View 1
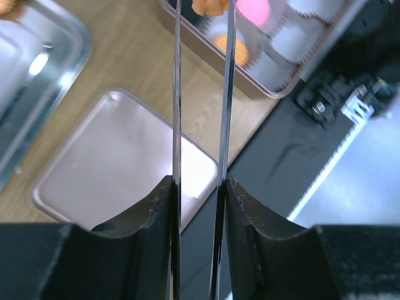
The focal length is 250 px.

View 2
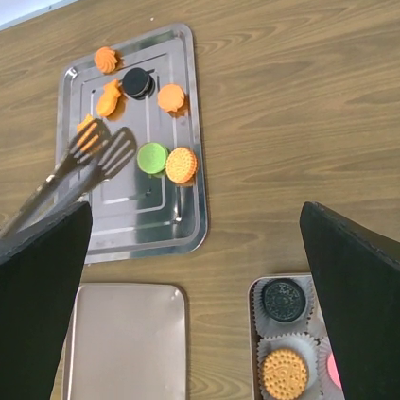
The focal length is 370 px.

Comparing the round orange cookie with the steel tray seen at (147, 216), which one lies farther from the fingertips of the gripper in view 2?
The steel tray
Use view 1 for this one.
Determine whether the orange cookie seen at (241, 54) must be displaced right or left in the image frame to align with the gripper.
Left
